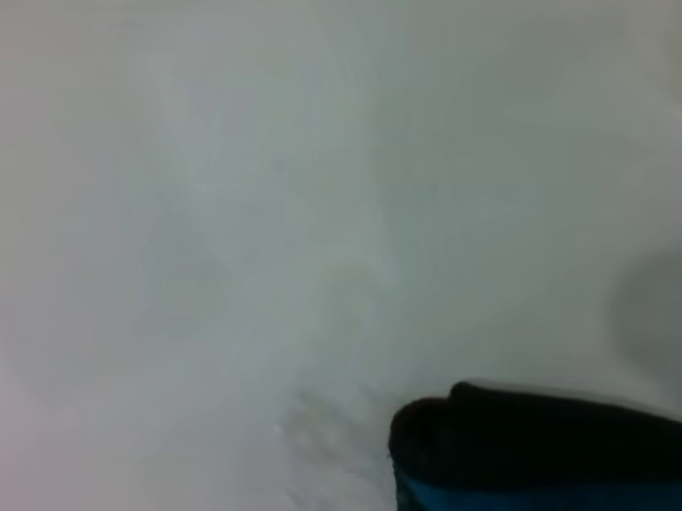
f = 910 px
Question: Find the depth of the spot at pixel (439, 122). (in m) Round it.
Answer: about 0.24 meters

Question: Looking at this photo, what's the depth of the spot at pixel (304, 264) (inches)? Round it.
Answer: about 10 inches

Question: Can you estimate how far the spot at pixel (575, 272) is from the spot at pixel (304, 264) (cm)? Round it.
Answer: about 7 centimeters

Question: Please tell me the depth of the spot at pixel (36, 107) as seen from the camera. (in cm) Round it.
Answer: about 26 centimeters

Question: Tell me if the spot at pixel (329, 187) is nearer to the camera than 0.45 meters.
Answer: yes

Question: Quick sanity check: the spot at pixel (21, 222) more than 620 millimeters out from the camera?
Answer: no

